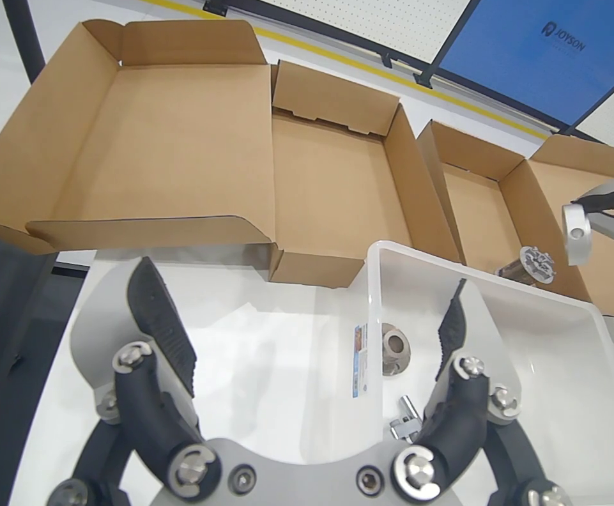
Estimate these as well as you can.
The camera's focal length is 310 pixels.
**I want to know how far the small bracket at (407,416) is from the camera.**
~304 millimetres

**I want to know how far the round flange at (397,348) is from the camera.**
~332 millimetres

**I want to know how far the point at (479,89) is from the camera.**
~2275 millimetres

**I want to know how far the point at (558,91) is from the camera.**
~2337 millimetres

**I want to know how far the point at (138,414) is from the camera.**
~67 millimetres

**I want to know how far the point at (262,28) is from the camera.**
~1833 millimetres

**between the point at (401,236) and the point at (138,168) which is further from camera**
the point at (401,236)

